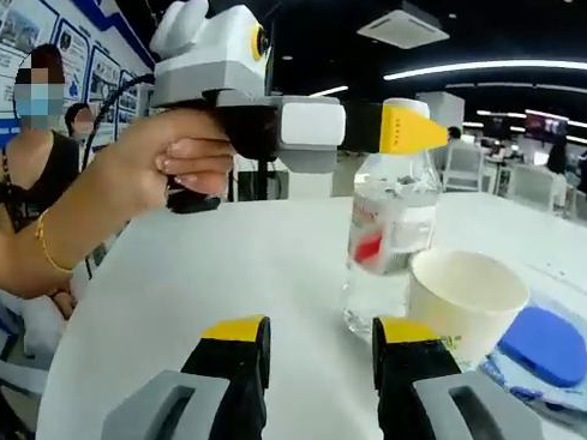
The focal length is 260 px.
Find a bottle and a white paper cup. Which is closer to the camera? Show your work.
Bottle: pixel (397, 188), depth ~ 14.4 cm
White paper cup: pixel (441, 297), depth ~ 9.7 cm
Compare the depths: 9.7 < 14.4
Closer to the camera: white paper cup
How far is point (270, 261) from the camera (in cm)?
30.4
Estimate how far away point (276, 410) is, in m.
0.115
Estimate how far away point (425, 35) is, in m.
2.664
